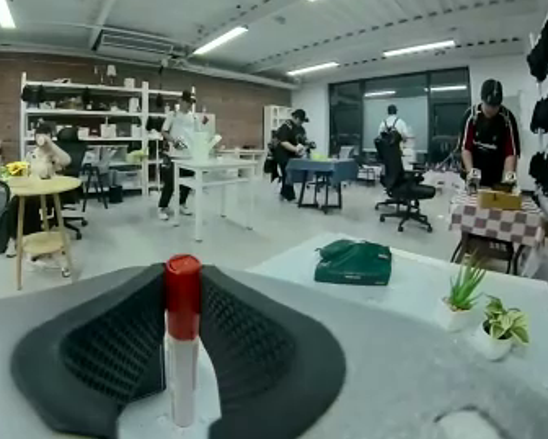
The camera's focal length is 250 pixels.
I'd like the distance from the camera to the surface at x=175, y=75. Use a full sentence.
From where the picture was taken, the surface at x=175, y=75 is about 3.80 meters away.
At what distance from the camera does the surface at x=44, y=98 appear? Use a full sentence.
Seen from the camera, the surface at x=44, y=98 lies at a depth of 2.17 meters.
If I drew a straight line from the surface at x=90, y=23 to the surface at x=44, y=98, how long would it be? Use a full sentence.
As the crow flies, the surface at x=90, y=23 to the surface at x=44, y=98 is 1.36 meters.
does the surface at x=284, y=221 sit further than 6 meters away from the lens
no
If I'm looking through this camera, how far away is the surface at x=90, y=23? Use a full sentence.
From the look of it, the surface at x=90, y=23 is 2.08 meters from the camera.
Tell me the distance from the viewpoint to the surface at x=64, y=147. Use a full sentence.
The estimated depth of the surface at x=64, y=147 from the camera is 1.78 meters.
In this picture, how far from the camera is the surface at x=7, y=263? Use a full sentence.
The estimated depth of the surface at x=7, y=263 from the camera is 1.24 meters.
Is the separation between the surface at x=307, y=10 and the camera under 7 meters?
yes
